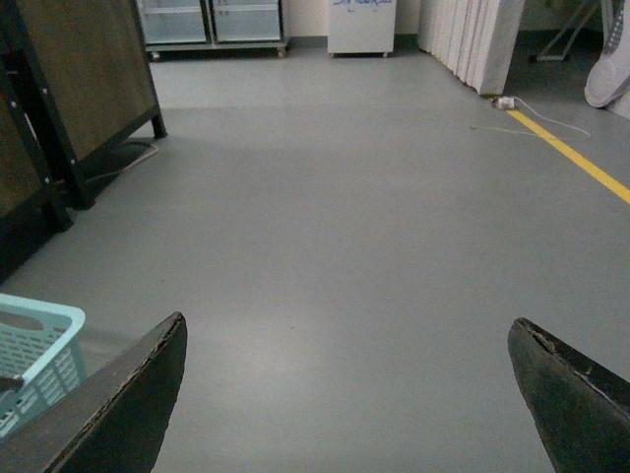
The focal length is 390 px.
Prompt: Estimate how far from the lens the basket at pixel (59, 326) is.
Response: 53.8 centimetres.

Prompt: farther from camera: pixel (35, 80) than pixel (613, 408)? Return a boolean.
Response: True

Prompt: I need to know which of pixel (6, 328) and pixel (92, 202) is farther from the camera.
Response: Pixel (92, 202).

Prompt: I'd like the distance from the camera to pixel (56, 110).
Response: 102.3 centimetres.

